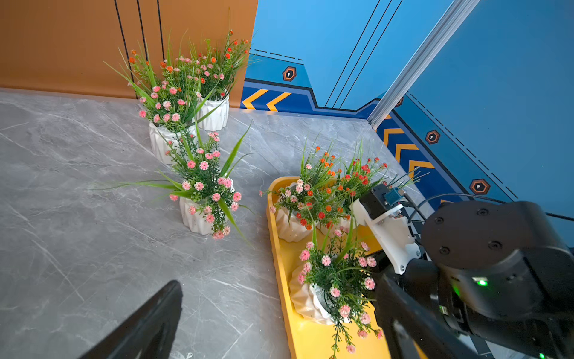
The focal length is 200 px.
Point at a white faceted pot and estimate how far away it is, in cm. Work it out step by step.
Location: (214, 122)
Endpoints: (211, 101), (217, 130)
Size in pixels = √((217 - 211)² + (130 - 101)²) = 30 px
Real size ≈ 7.4 cm
Depth = focal length · real size / size in pixels = 200 · 7.4 / 30 = 49.3 cm
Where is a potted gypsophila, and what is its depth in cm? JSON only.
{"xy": [331, 282], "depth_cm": 25.9}
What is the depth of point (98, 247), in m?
0.31
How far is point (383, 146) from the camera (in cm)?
77.0
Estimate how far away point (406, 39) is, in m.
0.65
